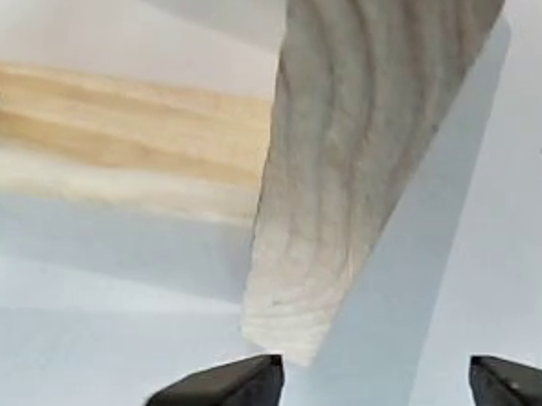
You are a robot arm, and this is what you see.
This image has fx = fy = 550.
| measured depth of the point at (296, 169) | 4.2 inches. |
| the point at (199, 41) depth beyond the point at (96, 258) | 1.5 inches. |
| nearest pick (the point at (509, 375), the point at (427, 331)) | The point at (509, 375). |
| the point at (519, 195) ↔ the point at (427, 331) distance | 2.9 inches. |
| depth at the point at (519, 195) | 8.3 inches. |
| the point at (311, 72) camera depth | 3.7 inches. |
